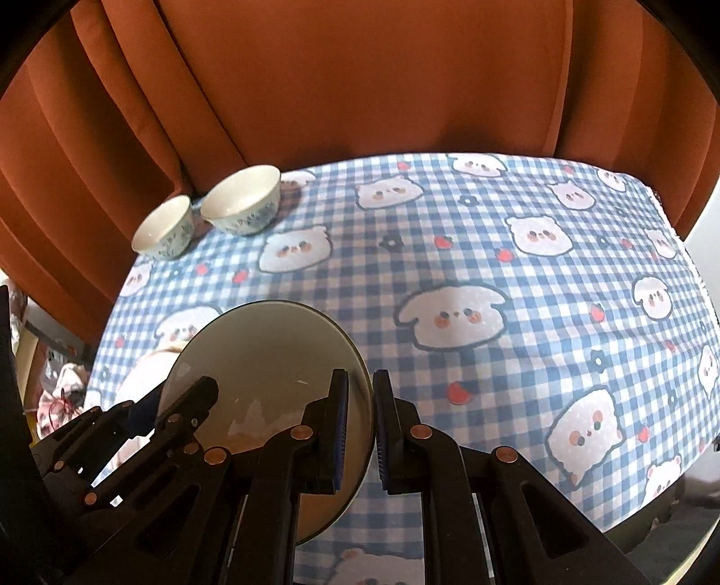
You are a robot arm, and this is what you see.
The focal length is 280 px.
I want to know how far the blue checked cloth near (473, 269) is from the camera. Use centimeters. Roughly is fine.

29 centimeters or so.

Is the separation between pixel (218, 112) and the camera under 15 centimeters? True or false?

false

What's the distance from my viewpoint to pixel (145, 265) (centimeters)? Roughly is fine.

Maybe 40 centimeters.

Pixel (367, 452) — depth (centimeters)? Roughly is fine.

I'd say 9 centimeters.

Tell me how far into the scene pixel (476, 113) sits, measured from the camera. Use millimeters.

I'd estimate 353 millimeters.

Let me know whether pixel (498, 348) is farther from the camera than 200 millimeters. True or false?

true

